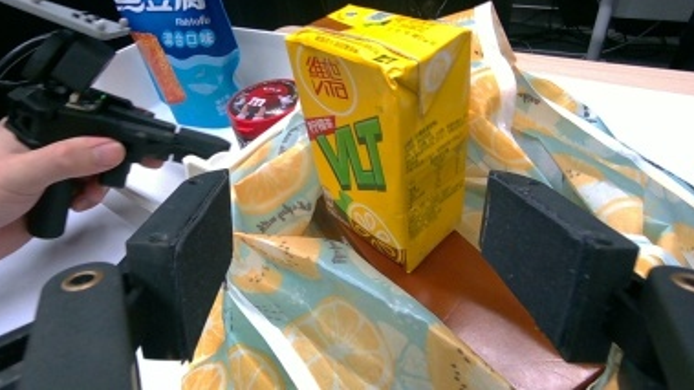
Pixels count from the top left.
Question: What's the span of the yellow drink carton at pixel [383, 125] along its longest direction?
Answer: 0.106m

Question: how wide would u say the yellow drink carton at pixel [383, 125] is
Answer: 0.071m

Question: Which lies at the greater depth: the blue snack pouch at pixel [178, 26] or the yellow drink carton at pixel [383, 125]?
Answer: the blue snack pouch

